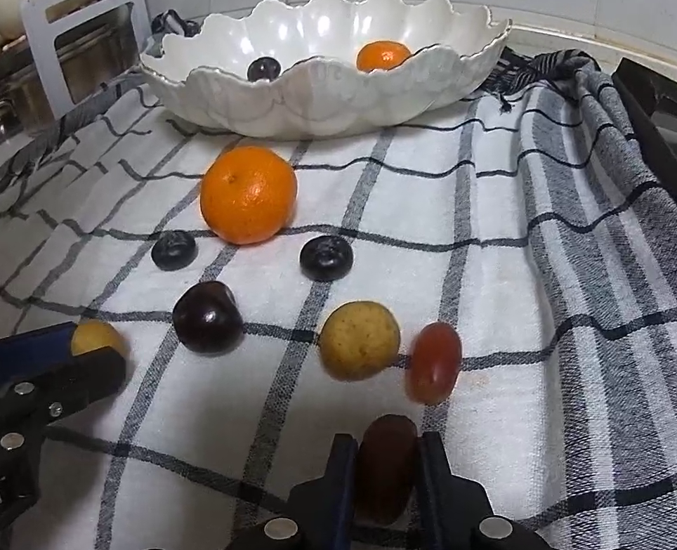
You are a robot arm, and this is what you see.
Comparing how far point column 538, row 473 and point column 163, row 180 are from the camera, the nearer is point column 538, row 473.
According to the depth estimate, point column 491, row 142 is 10.0 in from the camera.
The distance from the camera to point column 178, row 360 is 6.3 in.
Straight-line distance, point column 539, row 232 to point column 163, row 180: 8.9 in.
